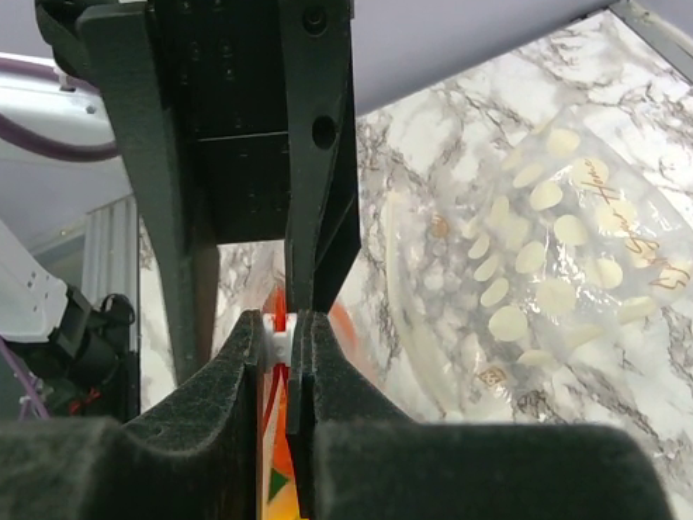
Q1. How far away does point 457,122 sit from the point where this was shot?
A1. Approx. 0.703 m

Q2. At what distance from the camera does point 463,6 appear?
A2. Approx. 0.713 m

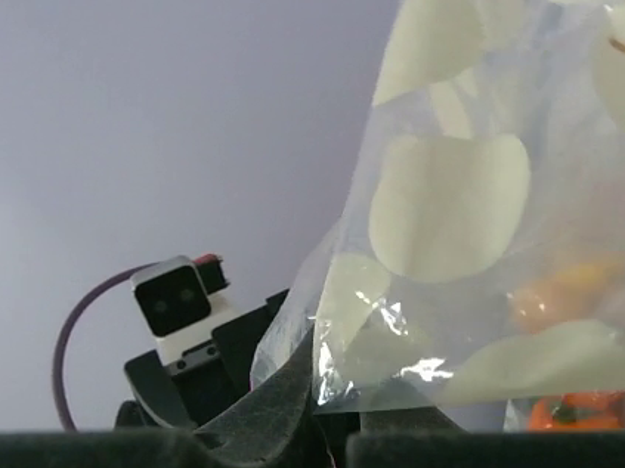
Q3. How far away does point 71,245 sit from the point where this was shot?
A3. Approx. 0.752 m

Q4. At what distance from the camera does point 361,405 appear?
A4. Approx. 0.087 m

